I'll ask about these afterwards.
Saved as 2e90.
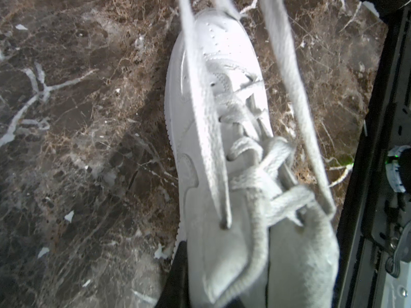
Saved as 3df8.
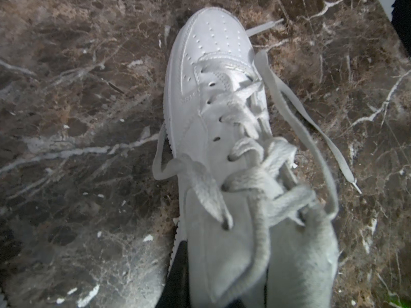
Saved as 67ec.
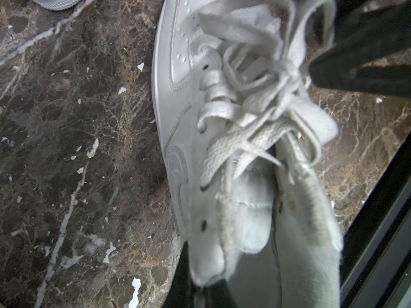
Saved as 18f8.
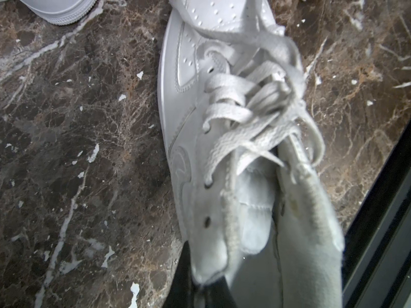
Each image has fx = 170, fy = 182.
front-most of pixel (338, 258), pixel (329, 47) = pixel (338, 258)
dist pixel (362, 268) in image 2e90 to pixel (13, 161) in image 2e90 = 365mm
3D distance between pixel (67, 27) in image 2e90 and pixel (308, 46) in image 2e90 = 295mm
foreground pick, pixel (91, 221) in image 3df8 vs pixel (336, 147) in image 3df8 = pixel (91, 221) in image 3df8
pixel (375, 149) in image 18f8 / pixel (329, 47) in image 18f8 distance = 112mm
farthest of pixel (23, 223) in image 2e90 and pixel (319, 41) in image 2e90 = pixel (319, 41) in image 2e90
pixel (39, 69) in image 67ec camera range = 151mm
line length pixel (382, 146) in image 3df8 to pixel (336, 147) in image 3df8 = 87mm
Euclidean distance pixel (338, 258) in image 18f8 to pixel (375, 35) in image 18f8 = 250mm
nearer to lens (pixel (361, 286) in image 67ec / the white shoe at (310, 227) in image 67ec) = the white shoe at (310, 227) in image 67ec
